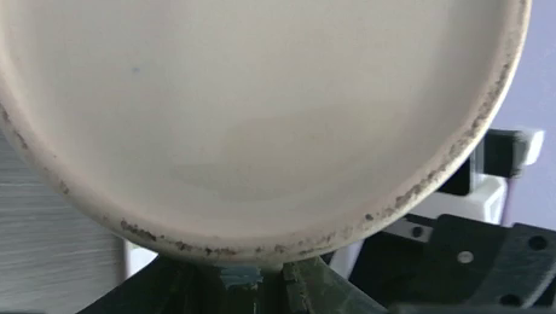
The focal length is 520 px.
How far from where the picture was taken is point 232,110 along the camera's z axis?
3.85 inches

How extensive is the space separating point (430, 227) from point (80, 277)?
269mm

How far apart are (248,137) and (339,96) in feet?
0.06

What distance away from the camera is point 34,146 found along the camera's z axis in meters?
0.09

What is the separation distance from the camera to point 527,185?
2.325 feet

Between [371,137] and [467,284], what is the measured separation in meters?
0.16

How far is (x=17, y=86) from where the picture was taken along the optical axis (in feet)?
0.30

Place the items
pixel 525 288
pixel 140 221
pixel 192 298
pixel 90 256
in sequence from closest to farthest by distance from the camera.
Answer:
pixel 140 221
pixel 192 298
pixel 525 288
pixel 90 256

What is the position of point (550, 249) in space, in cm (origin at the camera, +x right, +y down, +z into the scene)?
(11.0, 3.7, 21.6)

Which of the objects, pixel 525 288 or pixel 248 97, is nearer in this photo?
pixel 248 97

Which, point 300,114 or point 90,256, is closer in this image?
point 300,114

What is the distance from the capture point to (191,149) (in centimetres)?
9.7

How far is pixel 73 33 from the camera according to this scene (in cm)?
9.7

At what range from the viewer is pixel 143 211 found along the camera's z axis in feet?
0.30

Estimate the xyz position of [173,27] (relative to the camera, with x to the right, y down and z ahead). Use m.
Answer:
(-0.020, -0.025, 0.099)

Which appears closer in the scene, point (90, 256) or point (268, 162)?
point (268, 162)

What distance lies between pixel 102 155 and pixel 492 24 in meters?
0.07

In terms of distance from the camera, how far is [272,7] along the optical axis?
0.10m

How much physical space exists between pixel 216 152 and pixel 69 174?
0.088 feet

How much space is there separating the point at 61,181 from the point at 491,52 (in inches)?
3.19

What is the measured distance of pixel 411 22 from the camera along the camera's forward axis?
0.10 m

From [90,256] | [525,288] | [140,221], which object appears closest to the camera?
[140,221]

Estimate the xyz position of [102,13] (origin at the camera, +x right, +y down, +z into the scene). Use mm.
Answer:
(-34, -27, 98)
